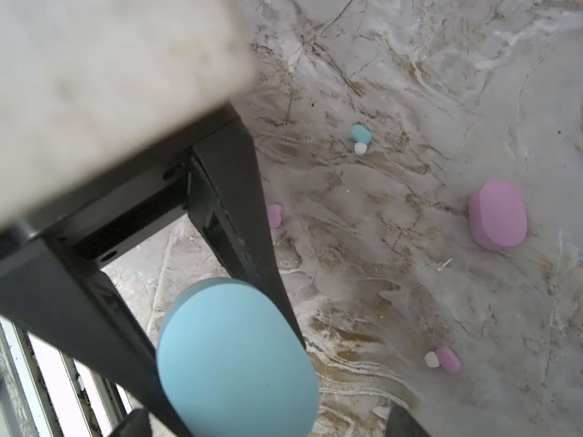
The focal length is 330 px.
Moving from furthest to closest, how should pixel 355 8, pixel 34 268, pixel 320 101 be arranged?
1. pixel 355 8
2. pixel 320 101
3. pixel 34 268

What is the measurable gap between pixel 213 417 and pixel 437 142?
1.093 ft

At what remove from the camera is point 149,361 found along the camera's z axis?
92 millimetres

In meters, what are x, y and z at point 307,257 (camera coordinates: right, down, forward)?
(0.014, 0.036, 0.310)

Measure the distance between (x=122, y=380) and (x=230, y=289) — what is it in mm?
38

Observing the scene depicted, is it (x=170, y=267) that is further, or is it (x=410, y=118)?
(x=410, y=118)

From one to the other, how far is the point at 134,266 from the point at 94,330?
236mm

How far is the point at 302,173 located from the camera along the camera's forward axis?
0.332 metres

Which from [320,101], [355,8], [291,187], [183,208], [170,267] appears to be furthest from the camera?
[355,8]

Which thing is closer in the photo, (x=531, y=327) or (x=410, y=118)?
(x=531, y=327)

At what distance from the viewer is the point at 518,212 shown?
309mm

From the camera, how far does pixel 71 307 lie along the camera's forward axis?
0.081 meters

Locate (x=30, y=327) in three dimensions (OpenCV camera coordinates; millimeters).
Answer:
(-66, 26, 76)

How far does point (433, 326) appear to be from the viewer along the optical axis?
301mm

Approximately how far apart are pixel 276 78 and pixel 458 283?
0.869ft

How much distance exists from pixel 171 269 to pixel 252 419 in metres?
0.229

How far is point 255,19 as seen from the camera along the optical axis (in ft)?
1.232

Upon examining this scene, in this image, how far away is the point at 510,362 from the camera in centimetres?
29.7

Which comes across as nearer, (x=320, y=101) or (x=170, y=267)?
(x=170, y=267)

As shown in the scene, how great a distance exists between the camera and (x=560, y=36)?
39.0cm

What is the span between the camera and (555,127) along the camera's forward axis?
361 millimetres

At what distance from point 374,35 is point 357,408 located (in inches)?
14.08

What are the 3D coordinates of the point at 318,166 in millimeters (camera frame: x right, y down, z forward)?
(25, -48, 335)
